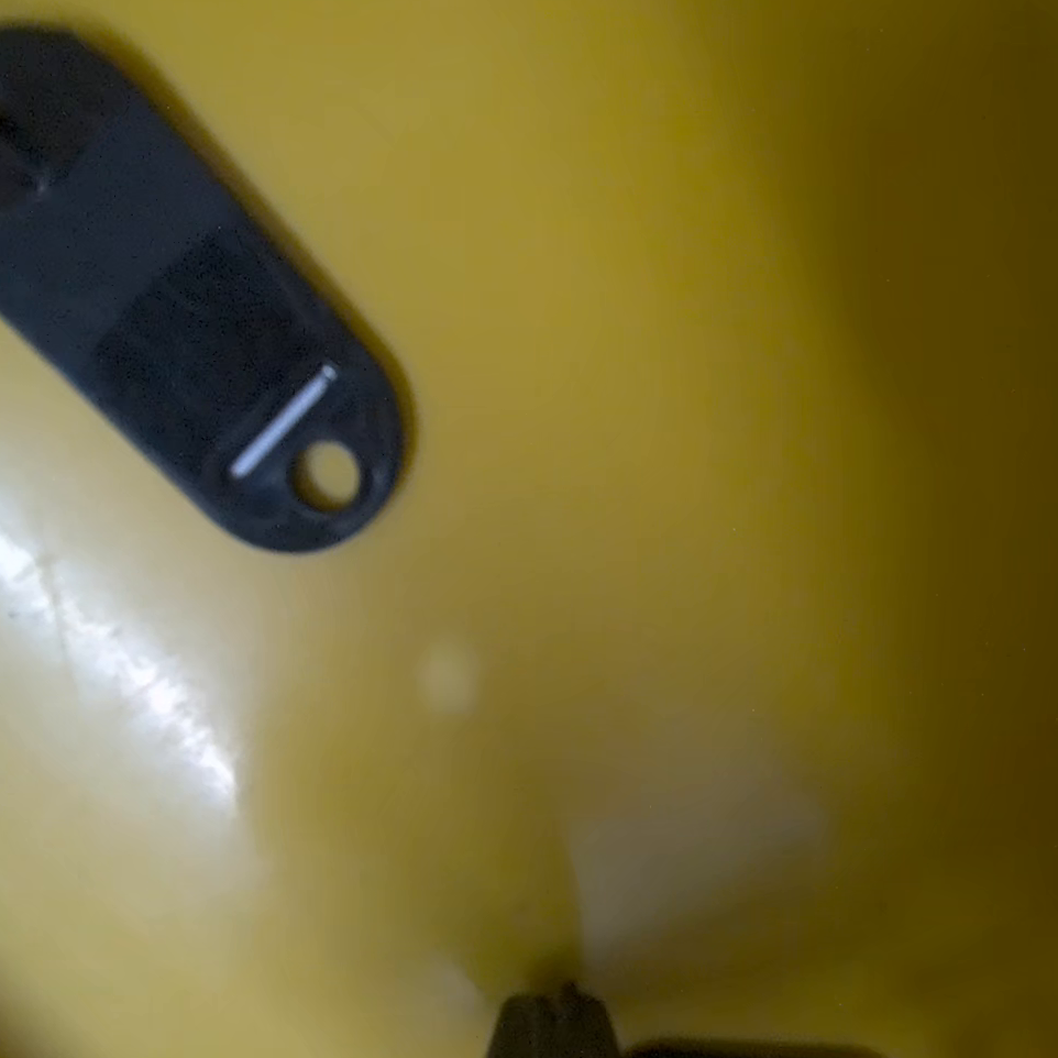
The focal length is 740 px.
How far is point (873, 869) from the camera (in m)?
0.100
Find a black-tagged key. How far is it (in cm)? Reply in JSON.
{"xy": [83, 217], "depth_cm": 6.5}
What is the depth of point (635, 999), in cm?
10.0
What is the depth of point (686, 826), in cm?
9.4
